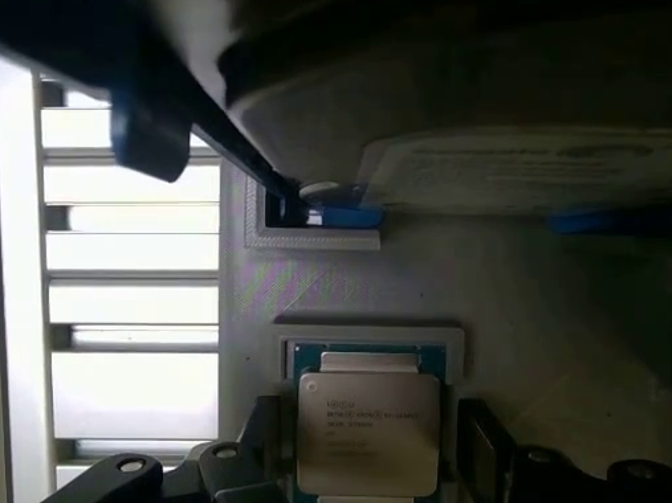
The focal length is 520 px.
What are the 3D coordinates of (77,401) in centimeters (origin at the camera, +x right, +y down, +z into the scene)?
(-8.8, 5.1, 17.4)

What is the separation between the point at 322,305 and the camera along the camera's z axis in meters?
0.164

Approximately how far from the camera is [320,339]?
0.156m

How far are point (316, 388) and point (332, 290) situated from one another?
31 mm

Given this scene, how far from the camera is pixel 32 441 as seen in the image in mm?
175

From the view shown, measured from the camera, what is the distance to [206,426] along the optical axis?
174 millimetres

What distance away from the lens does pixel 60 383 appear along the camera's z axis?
0.174 metres

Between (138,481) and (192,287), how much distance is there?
3.43 inches

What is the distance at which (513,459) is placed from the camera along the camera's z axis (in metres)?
0.104

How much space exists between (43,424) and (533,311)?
0.168 meters

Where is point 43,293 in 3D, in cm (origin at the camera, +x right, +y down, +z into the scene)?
(-9.9, 1.4, 17.3)

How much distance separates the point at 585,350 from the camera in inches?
6.49

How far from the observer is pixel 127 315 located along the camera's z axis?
0.567 feet

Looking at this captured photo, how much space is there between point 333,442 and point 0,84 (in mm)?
158

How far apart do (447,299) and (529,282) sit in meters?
0.026

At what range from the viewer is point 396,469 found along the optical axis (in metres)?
0.151

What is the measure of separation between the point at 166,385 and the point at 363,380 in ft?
0.227

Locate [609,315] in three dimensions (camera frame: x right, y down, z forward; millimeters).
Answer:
(86, 20, 164)
